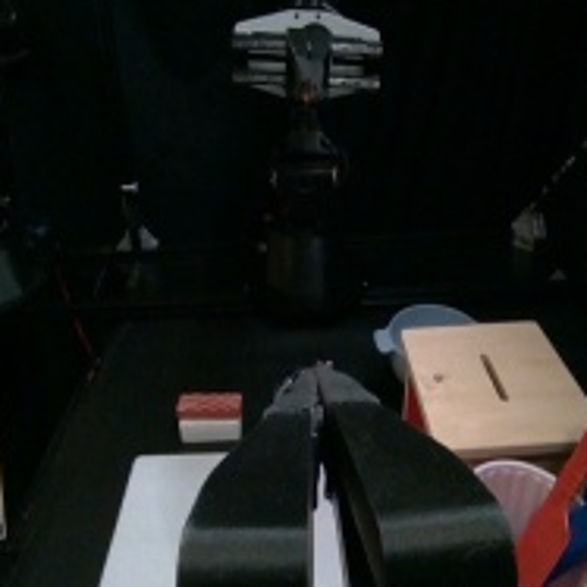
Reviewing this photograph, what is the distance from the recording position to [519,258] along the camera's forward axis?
3.123ft

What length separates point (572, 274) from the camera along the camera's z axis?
2.865ft

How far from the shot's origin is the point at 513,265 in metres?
0.935

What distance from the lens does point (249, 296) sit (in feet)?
2.796

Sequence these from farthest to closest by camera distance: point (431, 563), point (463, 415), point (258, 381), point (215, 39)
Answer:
point (215, 39) → point (258, 381) → point (463, 415) → point (431, 563)

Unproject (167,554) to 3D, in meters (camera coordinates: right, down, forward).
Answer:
(-0.126, 0.196, 0.483)

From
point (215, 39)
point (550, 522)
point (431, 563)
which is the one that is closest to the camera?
point (431, 563)

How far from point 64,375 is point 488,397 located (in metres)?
0.760

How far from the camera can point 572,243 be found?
877 millimetres

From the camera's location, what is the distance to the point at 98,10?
2.961 ft

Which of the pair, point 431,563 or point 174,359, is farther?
point 174,359

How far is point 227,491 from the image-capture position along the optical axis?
0.082 metres

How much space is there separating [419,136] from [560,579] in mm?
745

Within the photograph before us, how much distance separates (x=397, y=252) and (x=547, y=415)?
22.91 inches

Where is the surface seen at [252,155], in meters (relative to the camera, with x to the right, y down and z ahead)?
(-0.080, -0.202, 0.979)

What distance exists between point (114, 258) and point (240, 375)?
1.462 ft

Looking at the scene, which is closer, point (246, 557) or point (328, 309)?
point (246, 557)

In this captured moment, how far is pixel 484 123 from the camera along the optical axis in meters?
0.971

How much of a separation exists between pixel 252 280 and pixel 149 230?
0.942ft

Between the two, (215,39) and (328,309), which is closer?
(328,309)

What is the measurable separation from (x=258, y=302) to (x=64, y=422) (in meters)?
0.334

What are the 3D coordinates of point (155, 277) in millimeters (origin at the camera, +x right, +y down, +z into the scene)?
(-263, -22, 944)

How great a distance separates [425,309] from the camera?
696mm
